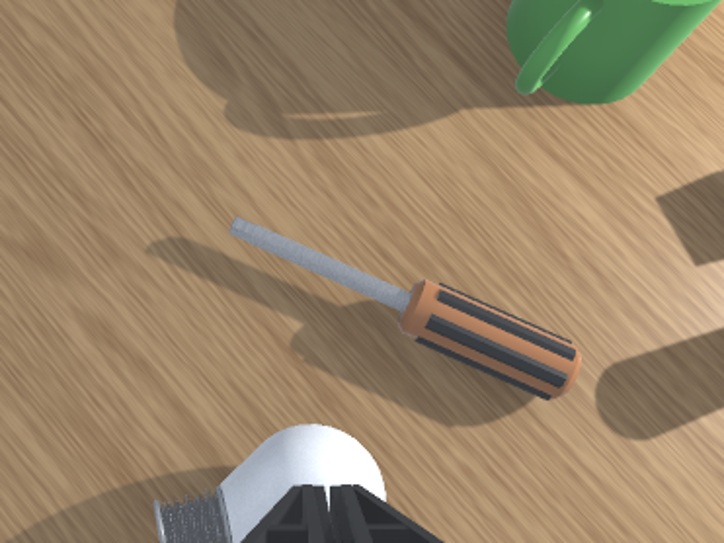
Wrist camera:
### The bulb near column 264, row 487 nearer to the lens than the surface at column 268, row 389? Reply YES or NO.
YES.

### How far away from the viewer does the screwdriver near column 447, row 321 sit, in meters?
It's roughly 0.359m from the lens.

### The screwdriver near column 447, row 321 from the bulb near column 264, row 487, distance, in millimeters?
~110mm

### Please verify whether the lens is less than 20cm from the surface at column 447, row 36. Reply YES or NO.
NO.

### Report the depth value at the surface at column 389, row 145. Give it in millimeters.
Its depth is about 412mm.

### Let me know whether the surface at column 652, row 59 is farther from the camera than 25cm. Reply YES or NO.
YES.

